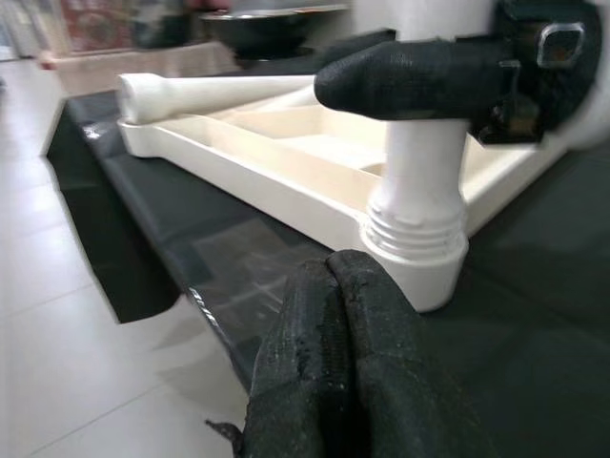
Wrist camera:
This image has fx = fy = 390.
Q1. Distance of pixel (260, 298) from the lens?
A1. Estimated at 21.3 cm.

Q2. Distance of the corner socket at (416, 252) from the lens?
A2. Estimated at 17.2 cm.

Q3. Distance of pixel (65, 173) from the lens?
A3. Estimated at 64.1 cm.

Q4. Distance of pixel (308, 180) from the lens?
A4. Estimated at 27.4 cm.

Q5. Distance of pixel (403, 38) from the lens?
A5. Estimated at 13.1 cm.

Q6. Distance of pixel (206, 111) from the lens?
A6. Estimated at 40.4 cm.

